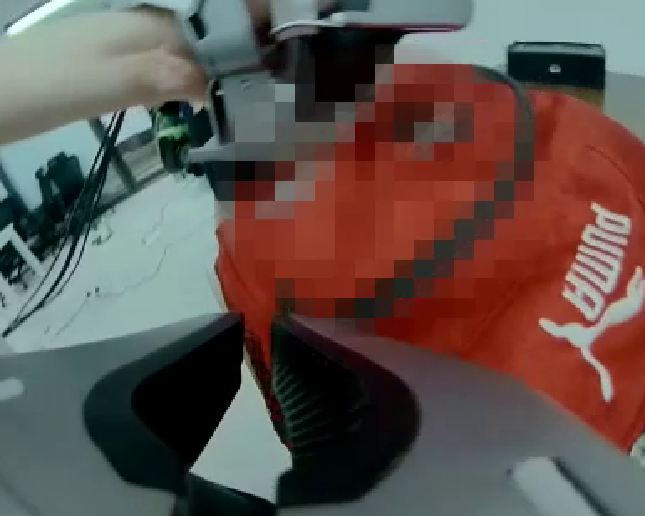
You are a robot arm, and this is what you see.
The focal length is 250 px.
Seen from the camera, pixel [265, 15] lies at a depth of 8.3 cm.
Going straight from pixel [74, 322] to pixel [305, 124] covers 218.2 cm.
Pixel [62, 69] lies at roughly 7.2 cm from the camera.
From the viewpoint, pixel [74, 322] is farther than pixel [305, 124] by approximately 118.3 cm.
In this image, pixel [101, 273] is behind pixel [228, 2] by roughly 160.7 cm.
Along the camera's viewing axis, pixel [181, 302] is 133.8 cm out.
